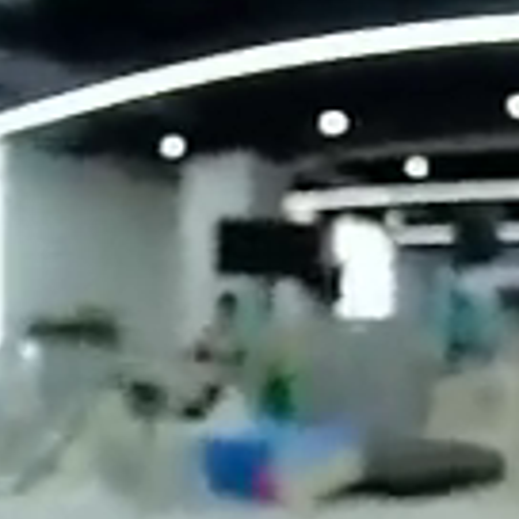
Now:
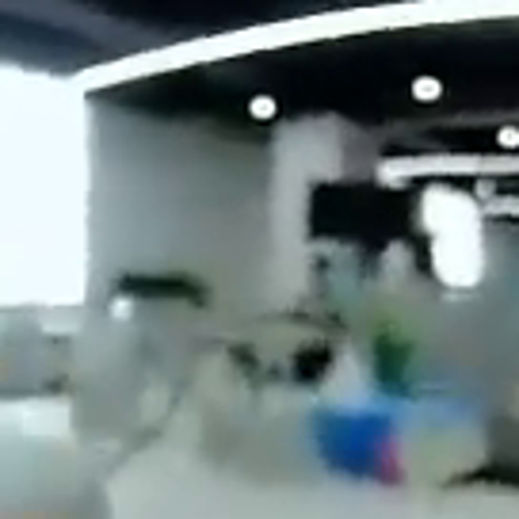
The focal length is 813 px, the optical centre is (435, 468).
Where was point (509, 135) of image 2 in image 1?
[416, 165]
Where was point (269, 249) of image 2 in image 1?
[178, 288]
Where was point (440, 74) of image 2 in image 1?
[346, 108]
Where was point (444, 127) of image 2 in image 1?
[352, 160]
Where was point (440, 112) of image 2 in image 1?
[348, 145]
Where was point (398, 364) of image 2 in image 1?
[285, 392]
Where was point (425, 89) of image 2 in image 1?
[331, 123]
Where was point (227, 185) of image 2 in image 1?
[137, 225]
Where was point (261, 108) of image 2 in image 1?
[170, 147]
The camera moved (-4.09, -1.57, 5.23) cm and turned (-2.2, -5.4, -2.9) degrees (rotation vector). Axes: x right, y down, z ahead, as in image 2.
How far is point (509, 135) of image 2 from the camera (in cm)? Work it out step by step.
In image 1: (416, 165)
Lens distortion: too large to triangulate
Depth ≈ 519.6 cm
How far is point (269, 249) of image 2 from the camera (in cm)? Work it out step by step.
In image 1: (178, 288)
Lens distortion: too large to triangulate
Depth ≈ 602.3 cm
